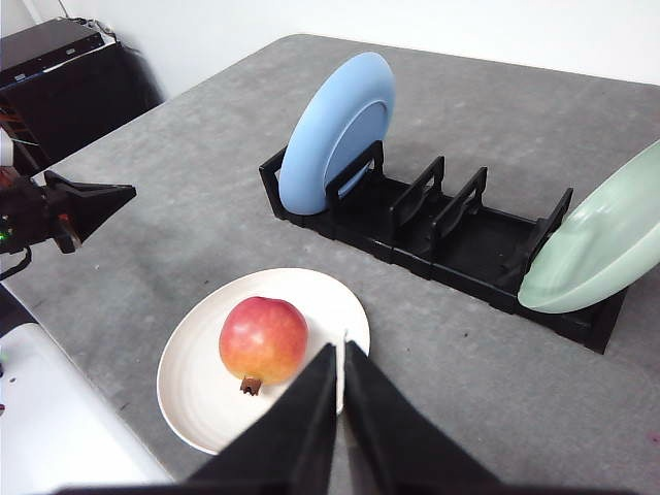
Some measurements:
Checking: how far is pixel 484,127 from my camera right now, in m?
Estimated at 0.685 m.
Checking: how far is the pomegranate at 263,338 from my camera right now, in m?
Estimated at 0.392 m.
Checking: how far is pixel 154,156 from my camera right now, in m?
Estimated at 0.790 m.
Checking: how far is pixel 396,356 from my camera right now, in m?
Estimated at 0.438 m.
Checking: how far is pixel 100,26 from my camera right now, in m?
Estimated at 1.700 m.
